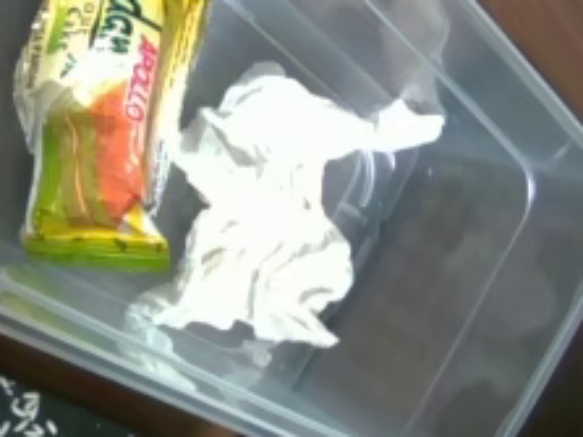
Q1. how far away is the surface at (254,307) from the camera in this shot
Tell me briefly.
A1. I'd say 0.335 m.

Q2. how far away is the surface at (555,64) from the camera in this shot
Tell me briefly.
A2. I'd say 0.467 m.

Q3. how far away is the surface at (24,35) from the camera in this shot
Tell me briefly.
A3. I'd say 0.273 m.

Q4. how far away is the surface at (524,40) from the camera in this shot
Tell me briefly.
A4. I'd say 0.445 m.

